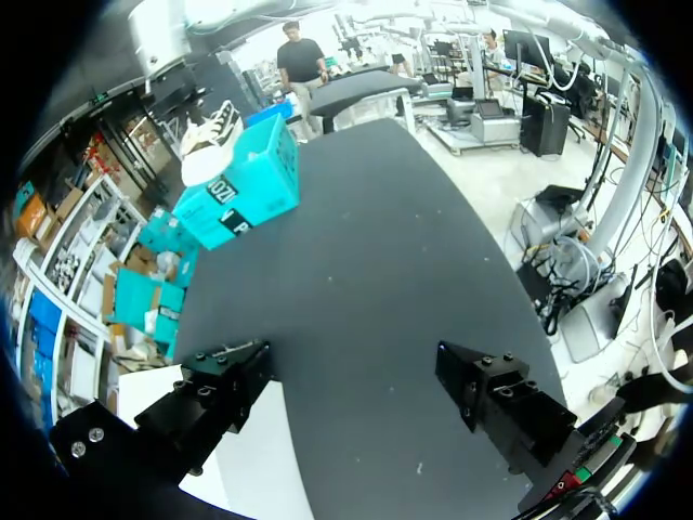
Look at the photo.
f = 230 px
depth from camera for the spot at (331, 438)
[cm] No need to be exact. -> 23 cm.
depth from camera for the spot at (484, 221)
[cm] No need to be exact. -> 121 cm.
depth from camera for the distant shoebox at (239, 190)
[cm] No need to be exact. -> 43 cm.
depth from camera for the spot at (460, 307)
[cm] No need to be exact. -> 28 cm.
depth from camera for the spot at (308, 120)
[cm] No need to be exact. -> 128 cm.
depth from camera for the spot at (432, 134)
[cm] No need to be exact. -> 194 cm.
